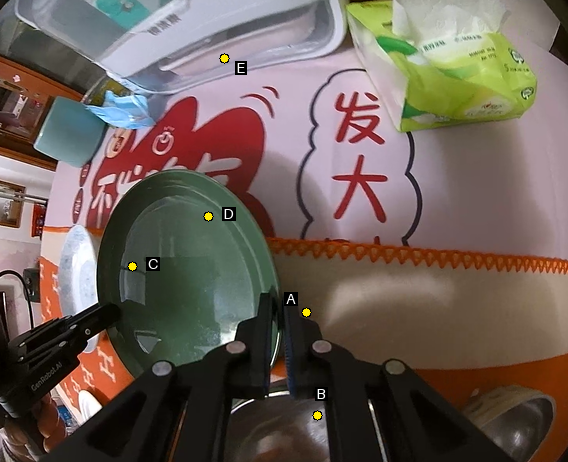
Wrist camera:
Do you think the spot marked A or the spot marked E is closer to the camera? the spot marked A
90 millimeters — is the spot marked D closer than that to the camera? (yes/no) no
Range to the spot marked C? 166 millimeters
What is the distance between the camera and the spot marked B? 127 millimeters
